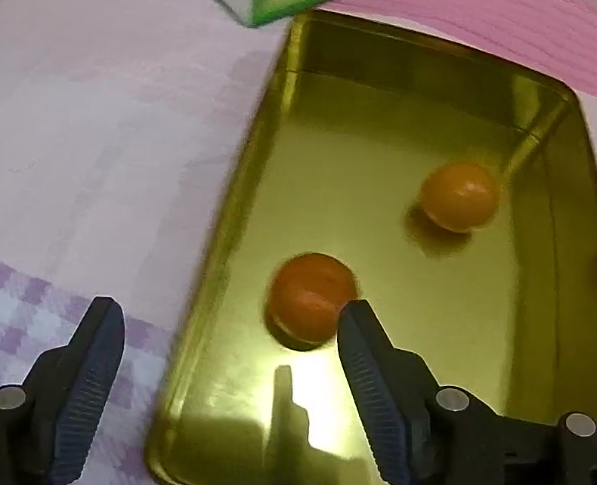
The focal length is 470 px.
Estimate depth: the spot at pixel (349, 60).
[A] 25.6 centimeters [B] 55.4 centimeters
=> [A]
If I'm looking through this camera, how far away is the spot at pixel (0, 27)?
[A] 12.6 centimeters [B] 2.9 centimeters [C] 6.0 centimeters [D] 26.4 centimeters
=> [D]
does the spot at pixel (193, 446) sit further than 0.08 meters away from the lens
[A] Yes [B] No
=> [A]
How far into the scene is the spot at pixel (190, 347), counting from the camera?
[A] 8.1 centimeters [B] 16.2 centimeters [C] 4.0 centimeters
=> [B]
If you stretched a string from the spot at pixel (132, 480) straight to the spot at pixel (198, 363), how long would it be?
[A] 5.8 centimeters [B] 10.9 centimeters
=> [A]
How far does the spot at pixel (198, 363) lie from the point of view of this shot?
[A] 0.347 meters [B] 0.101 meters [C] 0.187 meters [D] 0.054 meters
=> [C]
